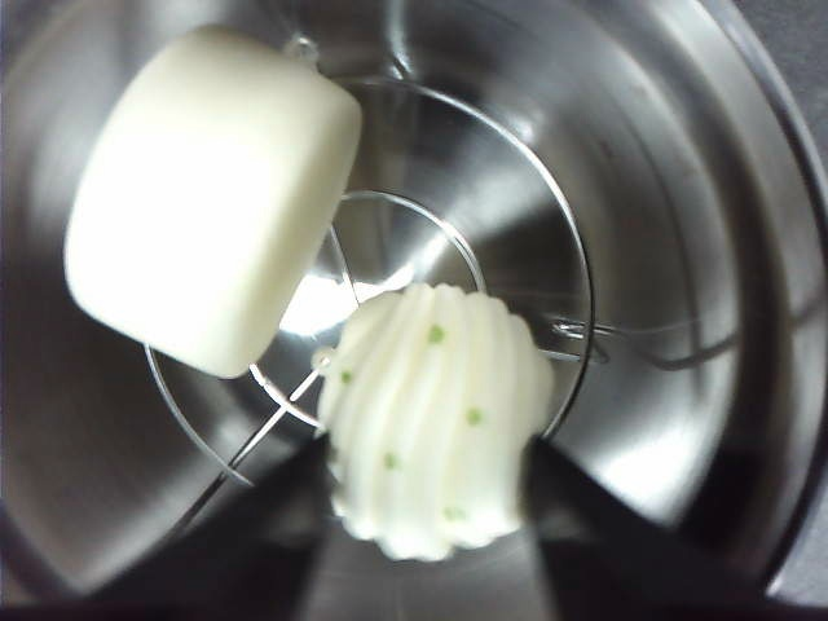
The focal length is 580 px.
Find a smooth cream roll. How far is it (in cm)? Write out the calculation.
Position in the image: (207, 194)
Opposite edges: (140, 341), (274, 52)
Apparent size = sqrt((274 - 140)**2 + (341 - 52)**2) = 319 px
Real size ~ 5.4 cm
Distance from the camera = focal length * real size / apparent size = 580 * 5.4 / 319 = 9.8 cm
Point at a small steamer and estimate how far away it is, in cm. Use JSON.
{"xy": [673, 194], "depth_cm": 13.1}
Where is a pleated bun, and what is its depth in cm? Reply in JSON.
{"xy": [432, 413], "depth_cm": 10.3}
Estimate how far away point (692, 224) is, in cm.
13.0
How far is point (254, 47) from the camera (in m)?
0.10
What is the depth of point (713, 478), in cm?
12.7
